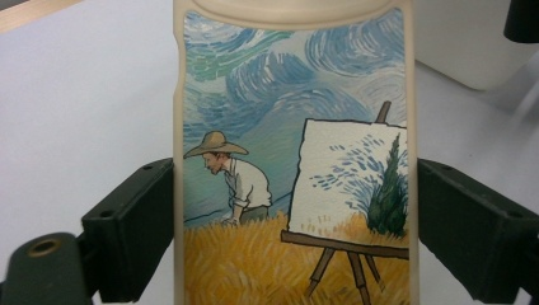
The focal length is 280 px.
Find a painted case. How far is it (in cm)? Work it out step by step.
Pixel: (296, 186)
Edges: (174, 151), (415, 151)
Apparent span = 415 - 174 = 241 px
True span ≈ 7.1 cm
Depth = focal length · true span / apparent span = 280 · 7.1 / 241 = 8.2 cm
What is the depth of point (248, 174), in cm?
8.1
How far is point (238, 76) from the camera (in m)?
0.08
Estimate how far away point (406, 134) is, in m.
0.08
